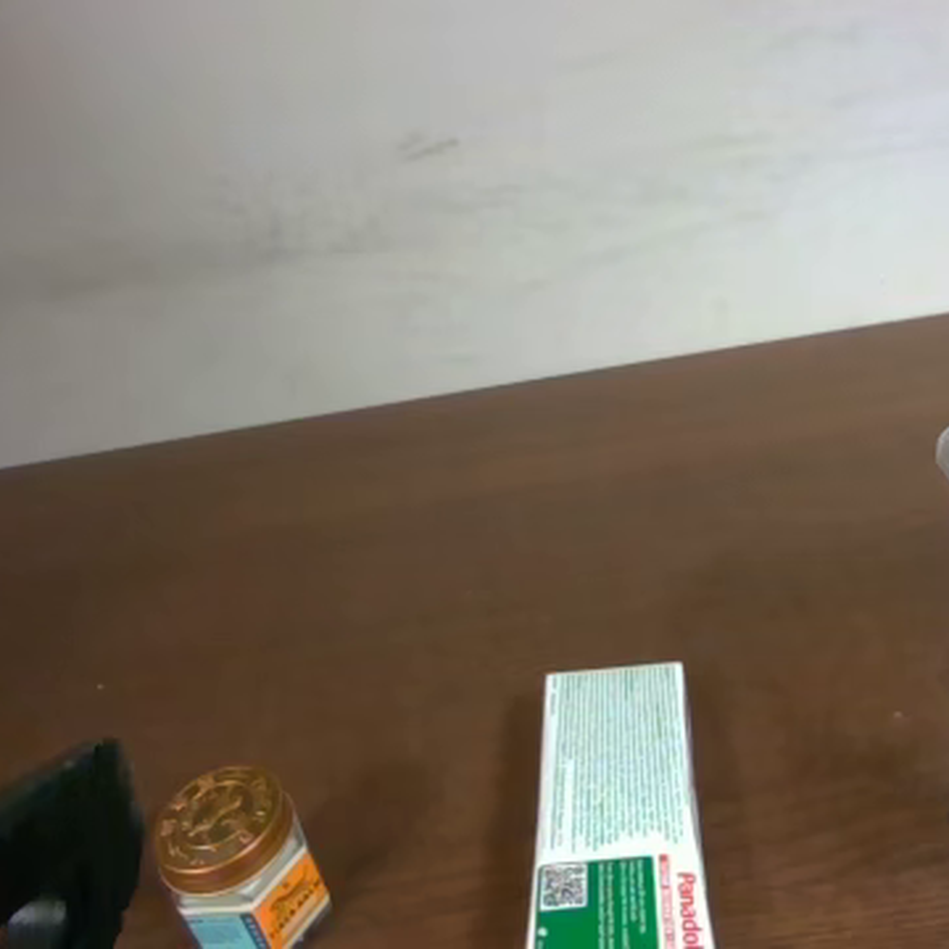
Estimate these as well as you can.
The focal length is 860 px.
> Say whether the green-and-white box at (618, 873) is less than 0.4 metres from the pincer tips. (Y/N)
Y
> Give me the range from the camera to the small gold-lidded jar at (235, 865).
~0.238 metres
> Move the jaws to point at the small gold-lidded jar at (235, 865): how far each way?
Left: 0.090 metres, down: 0.130 metres
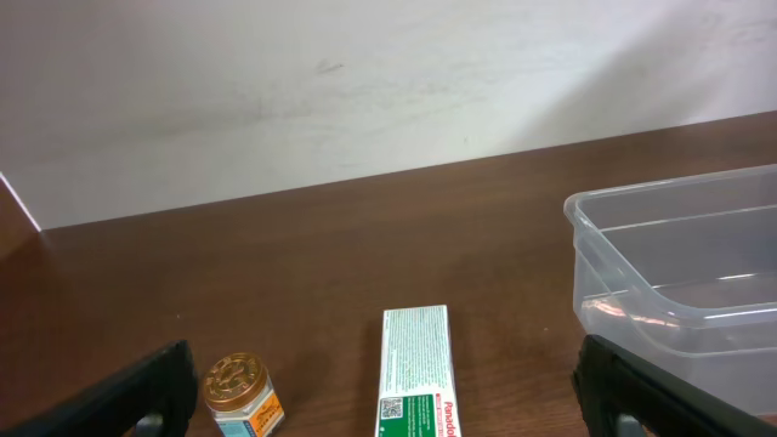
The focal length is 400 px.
> Say whether the small gold-lidded jar at (240, 398) is less than 0.1 metres from the pincer tips. (Y/N)
N
> Give me the range from the camera to the green-and-white box at (417, 399).
~0.243 metres
> Move the jaws to point at the green-and-white box at (417, 399): how far each way?
Right: 0.017 metres, down: 0.135 metres
